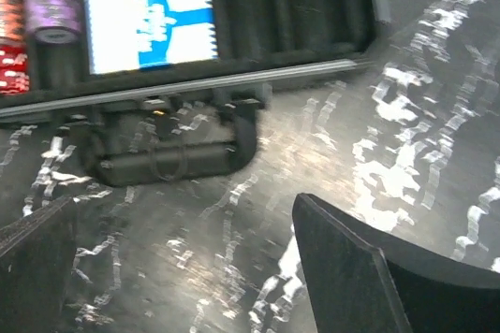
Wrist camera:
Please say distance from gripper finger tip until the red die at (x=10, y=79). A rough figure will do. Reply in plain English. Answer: 232 millimetres away.
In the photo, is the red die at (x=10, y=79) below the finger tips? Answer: No.
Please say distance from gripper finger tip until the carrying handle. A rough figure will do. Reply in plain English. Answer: 152 millimetres away.
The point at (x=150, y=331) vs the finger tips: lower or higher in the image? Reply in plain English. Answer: In the image, the point at (x=150, y=331) appears lower than the finger tips.
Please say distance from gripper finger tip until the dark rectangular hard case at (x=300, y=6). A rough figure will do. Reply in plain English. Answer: 222 millimetres away.
